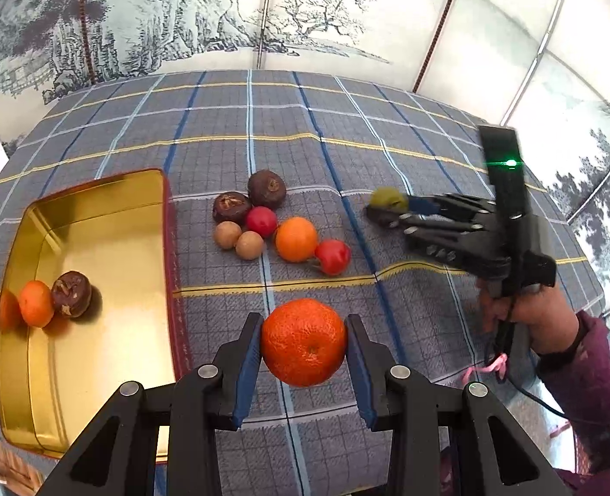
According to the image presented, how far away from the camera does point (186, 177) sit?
27.8cm

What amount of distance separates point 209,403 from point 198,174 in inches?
10.66

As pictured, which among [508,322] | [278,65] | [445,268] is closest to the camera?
[508,322]

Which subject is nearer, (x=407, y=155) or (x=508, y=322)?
(x=508, y=322)

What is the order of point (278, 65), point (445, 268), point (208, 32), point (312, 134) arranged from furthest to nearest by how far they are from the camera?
1. point (278, 65)
2. point (208, 32)
3. point (312, 134)
4. point (445, 268)

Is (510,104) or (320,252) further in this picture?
(510,104)

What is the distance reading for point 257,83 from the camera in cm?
46.2

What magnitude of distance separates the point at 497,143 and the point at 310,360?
0.159 meters

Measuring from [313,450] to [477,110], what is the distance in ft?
3.616

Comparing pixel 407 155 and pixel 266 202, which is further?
pixel 407 155

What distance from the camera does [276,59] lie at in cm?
60.1

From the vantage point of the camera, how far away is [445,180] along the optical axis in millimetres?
374

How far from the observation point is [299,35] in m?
0.549

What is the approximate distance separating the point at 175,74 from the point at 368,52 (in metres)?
0.519

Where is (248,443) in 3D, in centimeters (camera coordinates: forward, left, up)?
(14.8, 3.9, -13.6)

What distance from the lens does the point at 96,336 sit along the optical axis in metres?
0.164

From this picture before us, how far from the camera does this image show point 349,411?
0.172 meters

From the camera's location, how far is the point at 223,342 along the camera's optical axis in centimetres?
18.8

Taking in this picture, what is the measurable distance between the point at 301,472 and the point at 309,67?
82.9cm

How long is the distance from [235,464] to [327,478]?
67 mm

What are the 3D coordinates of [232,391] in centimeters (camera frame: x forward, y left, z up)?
(6.9, 2.1, -4.2)

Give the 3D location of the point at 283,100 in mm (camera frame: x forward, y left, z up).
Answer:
(425, 39, 262)

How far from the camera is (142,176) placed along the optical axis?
211 mm
